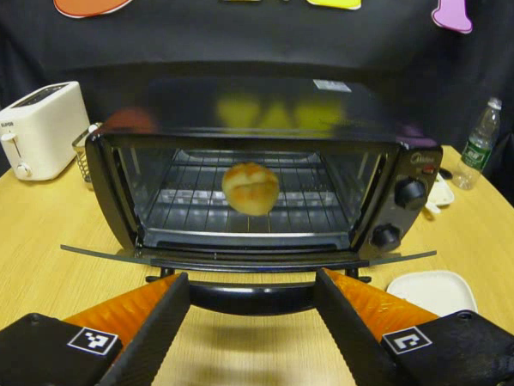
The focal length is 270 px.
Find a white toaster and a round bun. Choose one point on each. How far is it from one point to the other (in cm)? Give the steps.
White toaster: pixel (42, 121), depth ≈ 35.5 cm
Round bun: pixel (248, 186), depth ≈ 29.5 cm
Offset in the image plane ≈ 36.6 cm
Depth offset = 35.5 - 29.5 = 6.0 cm
Distance = √(offset in the image plane² + depth offset²) = √(36.6² + 6.0²) = 37.1 cm
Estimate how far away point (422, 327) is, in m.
0.07
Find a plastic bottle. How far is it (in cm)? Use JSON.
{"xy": [485, 134], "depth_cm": 36.4}
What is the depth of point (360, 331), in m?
0.08
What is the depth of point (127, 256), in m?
0.29
